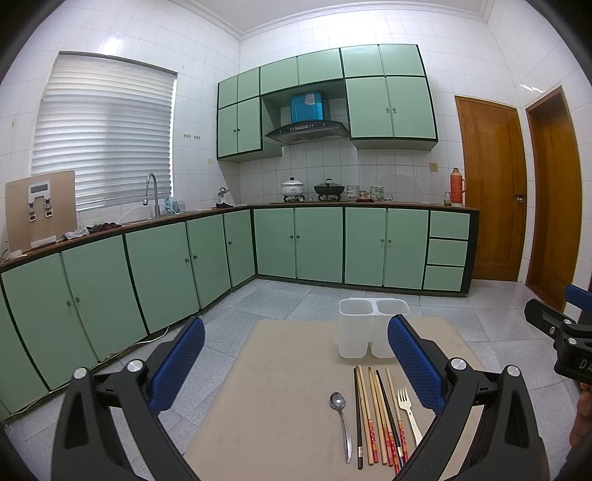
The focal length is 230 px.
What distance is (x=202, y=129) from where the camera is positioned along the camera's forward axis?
6.953 ft

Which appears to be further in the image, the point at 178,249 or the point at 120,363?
the point at 178,249

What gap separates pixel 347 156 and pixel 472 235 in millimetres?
1490

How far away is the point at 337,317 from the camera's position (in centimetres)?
157.3

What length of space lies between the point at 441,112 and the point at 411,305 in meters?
1.988

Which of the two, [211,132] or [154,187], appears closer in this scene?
[154,187]

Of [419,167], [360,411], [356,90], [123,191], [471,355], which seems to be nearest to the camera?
[360,411]

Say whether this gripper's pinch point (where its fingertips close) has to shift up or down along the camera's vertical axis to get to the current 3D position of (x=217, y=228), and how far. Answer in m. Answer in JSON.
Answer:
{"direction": "up", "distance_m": 0.229}

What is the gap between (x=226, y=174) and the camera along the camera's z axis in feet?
8.528

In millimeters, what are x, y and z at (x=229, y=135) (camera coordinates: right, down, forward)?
(-745, -1313, 2246)

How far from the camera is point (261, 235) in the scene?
2271mm

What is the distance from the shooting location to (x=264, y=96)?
1.999 metres

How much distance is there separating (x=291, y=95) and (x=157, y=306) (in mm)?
2337

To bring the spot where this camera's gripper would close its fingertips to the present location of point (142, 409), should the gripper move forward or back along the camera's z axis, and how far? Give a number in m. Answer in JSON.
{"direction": "back", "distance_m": 0.084}

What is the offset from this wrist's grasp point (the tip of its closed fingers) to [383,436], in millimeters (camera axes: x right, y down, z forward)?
(139, 257, 119)

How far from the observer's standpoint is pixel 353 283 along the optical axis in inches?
78.89

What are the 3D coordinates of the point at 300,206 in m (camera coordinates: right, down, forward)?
(0.045, -0.409, 2.026)

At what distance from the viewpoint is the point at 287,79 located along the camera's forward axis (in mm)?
1820

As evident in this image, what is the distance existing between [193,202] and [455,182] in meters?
2.537

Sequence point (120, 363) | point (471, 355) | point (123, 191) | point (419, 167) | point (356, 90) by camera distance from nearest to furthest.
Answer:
point (471, 355), point (120, 363), point (123, 191), point (356, 90), point (419, 167)

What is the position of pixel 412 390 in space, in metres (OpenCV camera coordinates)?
(0.228, 0.272, 0.338)

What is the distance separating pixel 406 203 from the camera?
1731 mm

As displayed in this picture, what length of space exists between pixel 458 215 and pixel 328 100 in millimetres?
1818

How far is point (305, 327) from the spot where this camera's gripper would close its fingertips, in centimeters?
50.7

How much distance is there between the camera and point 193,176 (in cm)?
212.0

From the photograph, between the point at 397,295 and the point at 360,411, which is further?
the point at 397,295

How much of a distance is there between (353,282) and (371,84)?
184.6 cm
